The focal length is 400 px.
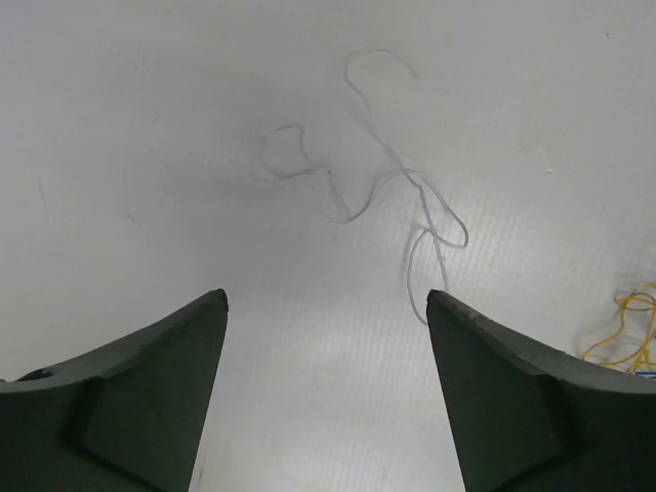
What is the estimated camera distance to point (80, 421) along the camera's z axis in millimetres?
63

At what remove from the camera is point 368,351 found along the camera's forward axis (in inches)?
10.55

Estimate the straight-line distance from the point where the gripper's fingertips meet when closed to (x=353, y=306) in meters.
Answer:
0.117

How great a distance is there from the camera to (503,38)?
23.4cm

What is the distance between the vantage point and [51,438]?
57 millimetres

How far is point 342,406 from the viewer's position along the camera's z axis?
275mm

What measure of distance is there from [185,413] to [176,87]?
206 mm

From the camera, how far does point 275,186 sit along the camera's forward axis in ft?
0.826

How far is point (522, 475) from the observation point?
7.7cm

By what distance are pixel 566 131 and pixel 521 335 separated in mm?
196

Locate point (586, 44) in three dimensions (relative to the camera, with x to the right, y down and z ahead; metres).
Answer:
(0.151, -0.122, 0.233)

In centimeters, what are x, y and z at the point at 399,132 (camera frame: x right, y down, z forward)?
(4.2, -7.3, 24.4)

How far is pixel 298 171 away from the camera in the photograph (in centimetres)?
25.0

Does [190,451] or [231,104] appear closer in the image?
[190,451]

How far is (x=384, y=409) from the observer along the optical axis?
275 millimetres

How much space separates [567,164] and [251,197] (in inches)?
7.72

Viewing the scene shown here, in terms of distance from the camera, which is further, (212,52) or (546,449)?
(212,52)

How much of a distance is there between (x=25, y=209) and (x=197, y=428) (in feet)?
0.748

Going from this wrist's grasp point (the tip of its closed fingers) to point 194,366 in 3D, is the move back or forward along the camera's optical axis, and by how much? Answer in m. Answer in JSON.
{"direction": "back", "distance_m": 0.037}

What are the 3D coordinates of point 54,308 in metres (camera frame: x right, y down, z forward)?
(-0.186, 0.038, 0.269)

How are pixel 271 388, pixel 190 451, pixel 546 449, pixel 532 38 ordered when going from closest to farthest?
pixel 546 449
pixel 190 451
pixel 532 38
pixel 271 388

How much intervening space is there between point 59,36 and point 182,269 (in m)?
0.158

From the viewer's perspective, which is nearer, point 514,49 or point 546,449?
point 546,449

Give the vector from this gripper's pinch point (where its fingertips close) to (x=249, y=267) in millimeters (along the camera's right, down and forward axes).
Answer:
(-50, -8, 111)

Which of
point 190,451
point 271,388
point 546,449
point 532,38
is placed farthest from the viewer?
point 271,388

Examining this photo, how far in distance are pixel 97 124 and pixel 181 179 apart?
62 millimetres

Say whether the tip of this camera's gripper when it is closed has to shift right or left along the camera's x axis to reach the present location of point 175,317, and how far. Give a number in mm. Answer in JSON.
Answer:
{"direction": "left", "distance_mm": 42}
